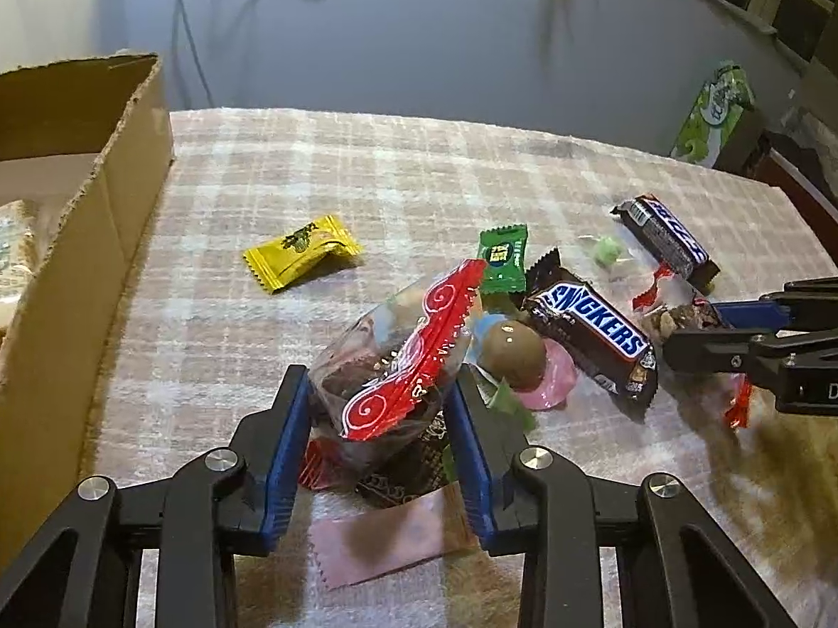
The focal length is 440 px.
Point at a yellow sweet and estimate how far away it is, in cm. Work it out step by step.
Position in the image: (305, 251)
Edge pixels: (254, 276), (350, 233)
Apparent span = sqrt((350 - 254)**2 + (276 - 233)**2) = 105 px
True span ~ 4.7 cm
Depth = focal length * true span / apparent span = 440 * 4.7 / 105 = 19.7 cm
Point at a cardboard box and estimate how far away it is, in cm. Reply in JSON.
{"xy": [53, 275], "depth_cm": 9.8}
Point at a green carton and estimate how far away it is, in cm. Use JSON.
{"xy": [718, 112], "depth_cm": 68.0}
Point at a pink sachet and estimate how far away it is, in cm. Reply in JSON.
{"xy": [387, 538], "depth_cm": 10.8}
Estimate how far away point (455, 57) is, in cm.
66.6
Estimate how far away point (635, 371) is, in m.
0.16
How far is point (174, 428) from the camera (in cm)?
13.1
